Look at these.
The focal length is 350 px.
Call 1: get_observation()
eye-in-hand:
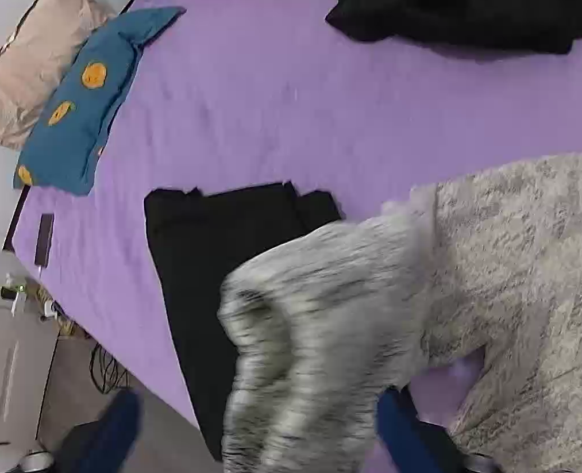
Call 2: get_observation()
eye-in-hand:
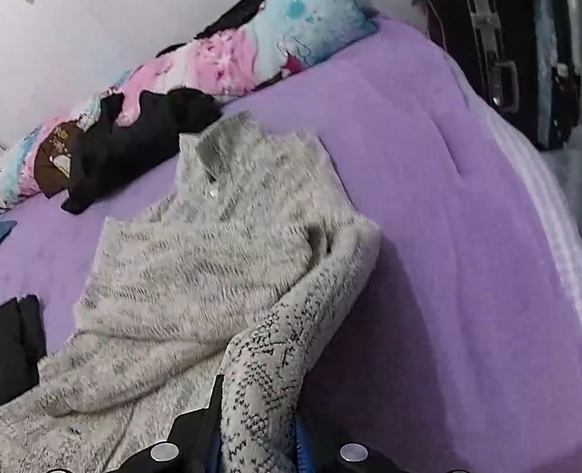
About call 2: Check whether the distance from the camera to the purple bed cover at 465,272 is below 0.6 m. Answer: yep
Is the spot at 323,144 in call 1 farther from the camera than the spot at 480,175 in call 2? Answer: yep
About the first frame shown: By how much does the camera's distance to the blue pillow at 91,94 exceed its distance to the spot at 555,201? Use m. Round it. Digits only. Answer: 0.50
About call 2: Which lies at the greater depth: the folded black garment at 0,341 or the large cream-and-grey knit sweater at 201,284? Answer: folded black garment
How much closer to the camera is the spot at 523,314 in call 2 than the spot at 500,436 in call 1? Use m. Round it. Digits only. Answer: 0.07
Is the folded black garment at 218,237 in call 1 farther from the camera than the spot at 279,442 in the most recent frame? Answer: yep
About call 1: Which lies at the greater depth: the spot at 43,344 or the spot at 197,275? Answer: spot at 43,344
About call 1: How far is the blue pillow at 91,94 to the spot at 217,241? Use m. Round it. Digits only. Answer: 0.71
